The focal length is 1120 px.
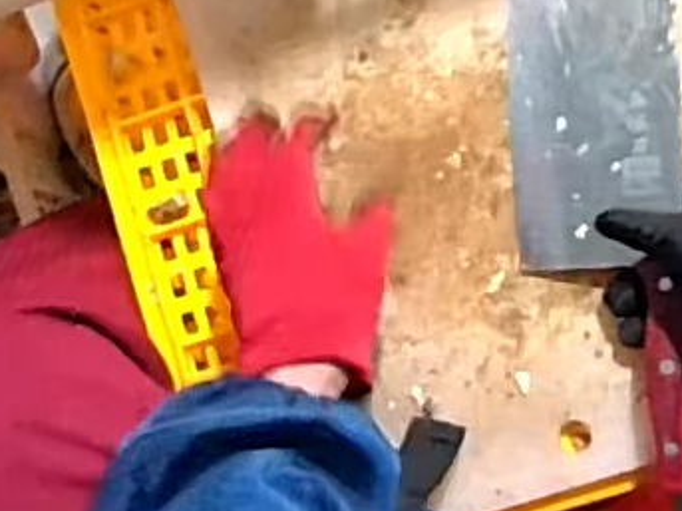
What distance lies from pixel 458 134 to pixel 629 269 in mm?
123

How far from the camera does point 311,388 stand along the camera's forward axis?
1.633 ft

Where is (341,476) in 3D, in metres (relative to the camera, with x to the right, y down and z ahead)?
(0.000, 0.095, 0.486)

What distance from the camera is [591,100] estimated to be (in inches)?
23.73

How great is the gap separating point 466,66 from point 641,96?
0.102 m

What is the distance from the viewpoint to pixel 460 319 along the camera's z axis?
0.631 meters

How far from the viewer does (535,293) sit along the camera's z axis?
0.621 m

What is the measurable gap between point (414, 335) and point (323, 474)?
16.7 centimetres

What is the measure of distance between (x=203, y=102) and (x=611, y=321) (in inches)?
10.68

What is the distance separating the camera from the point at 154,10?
2.283ft

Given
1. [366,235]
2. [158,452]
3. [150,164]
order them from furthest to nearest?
1. [150,164]
2. [366,235]
3. [158,452]

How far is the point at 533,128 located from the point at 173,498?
0.939 feet

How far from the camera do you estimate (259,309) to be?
530mm

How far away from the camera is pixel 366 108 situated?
2.112 ft

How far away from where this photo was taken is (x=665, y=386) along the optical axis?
57.1cm

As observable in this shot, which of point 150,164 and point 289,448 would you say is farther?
point 150,164

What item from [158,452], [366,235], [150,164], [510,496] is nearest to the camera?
[158,452]

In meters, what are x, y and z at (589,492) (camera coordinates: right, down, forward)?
(0.139, 0.133, 0.622)

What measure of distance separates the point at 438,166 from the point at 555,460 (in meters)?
0.178

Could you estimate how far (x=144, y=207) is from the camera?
68.8 cm

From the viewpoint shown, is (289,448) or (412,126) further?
(412,126)

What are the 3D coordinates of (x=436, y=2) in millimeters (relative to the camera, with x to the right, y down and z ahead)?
(55, -146, 639)
